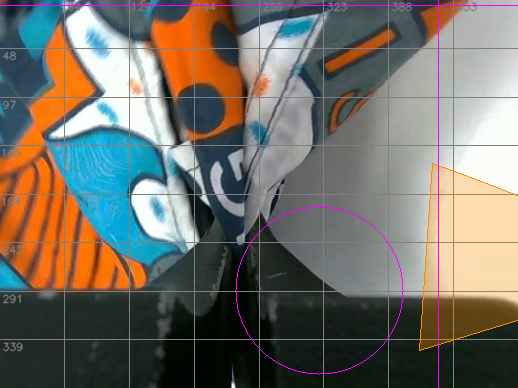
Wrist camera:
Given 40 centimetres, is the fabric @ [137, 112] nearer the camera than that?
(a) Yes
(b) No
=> a
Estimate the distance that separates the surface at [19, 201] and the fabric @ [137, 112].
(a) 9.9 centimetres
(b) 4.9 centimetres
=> a
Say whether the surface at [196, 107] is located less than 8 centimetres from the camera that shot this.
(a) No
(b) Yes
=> a
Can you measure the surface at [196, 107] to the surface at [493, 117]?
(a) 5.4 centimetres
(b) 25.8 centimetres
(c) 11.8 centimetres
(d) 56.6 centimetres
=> c
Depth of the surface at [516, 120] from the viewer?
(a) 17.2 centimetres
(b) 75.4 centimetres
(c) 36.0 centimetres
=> a
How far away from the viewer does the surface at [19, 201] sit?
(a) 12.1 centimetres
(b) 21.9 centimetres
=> b
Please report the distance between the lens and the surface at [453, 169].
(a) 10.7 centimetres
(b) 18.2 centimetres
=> b
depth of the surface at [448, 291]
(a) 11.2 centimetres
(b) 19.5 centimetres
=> b
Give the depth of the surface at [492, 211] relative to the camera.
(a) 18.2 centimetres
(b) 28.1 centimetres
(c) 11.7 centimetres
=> a
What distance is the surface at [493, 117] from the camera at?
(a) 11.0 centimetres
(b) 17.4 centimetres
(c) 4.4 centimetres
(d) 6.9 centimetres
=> b
